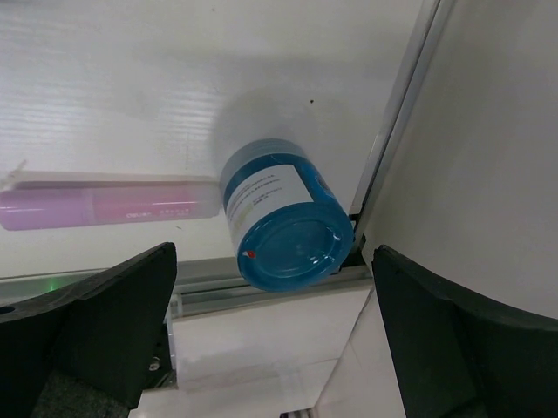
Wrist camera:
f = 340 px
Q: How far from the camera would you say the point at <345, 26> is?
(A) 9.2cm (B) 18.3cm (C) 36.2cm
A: B
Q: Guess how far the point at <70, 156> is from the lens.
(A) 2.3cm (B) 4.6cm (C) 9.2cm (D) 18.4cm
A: D
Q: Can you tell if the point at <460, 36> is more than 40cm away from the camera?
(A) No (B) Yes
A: A
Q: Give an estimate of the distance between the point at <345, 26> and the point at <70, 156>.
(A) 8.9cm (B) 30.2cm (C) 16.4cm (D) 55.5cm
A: C
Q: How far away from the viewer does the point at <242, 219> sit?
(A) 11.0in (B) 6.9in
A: B
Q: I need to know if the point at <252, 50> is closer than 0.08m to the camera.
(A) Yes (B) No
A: B
